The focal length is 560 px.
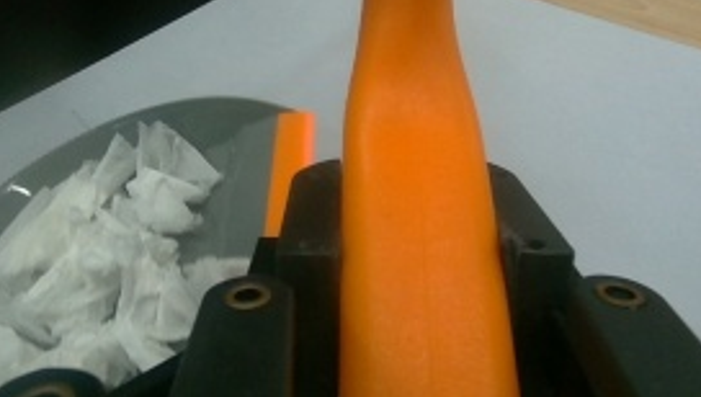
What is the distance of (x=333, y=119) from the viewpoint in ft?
1.130

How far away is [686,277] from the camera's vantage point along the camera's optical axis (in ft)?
0.782

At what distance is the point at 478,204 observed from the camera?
0.277 feet

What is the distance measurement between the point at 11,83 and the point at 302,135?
0.389 metres

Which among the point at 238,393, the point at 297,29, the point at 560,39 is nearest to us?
the point at 238,393

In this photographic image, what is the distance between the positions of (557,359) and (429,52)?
55 millimetres

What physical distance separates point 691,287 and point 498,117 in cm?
13.4

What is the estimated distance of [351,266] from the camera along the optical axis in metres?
0.080

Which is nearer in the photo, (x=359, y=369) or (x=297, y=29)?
(x=359, y=369)

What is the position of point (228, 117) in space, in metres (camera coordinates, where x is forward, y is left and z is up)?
(0.267, 0.059, 0.039)

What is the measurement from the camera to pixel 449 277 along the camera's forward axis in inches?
3.04

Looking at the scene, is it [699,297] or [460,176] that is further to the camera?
[699,297]

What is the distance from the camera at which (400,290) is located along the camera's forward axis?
0.077 metres

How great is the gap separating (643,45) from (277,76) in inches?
9.38

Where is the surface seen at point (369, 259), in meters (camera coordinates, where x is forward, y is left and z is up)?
(0.080, -0.003, -0.008)

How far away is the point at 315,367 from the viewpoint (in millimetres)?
80

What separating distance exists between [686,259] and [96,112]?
0.370 meters

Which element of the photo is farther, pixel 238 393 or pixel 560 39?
pixel 560 39

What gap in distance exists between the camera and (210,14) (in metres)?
0.464

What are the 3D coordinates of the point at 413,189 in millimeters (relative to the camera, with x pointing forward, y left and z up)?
(85, -10, 1)

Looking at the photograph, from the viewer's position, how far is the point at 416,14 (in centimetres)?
9.8

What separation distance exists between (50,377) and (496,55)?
34.6cm

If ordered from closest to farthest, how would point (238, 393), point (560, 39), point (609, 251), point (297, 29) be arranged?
1. point (238, 393)
2. point (609, 251)
3. point (560, 39)
4. point (297, 29)
